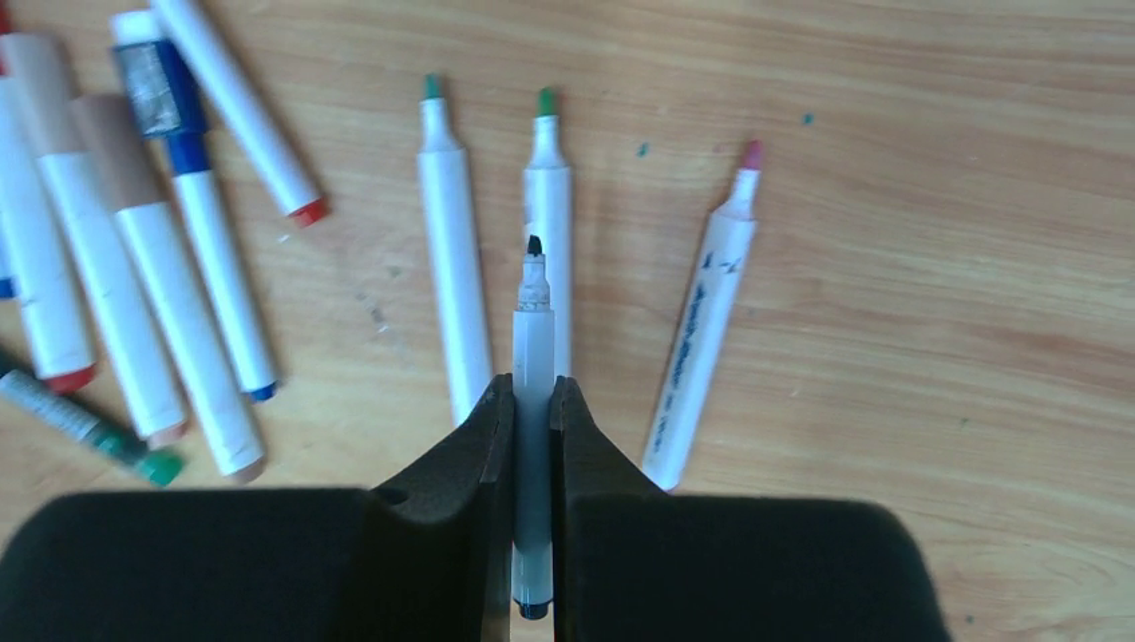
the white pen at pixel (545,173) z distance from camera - 15 centimeters
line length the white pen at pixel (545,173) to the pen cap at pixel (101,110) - 12 centimeters
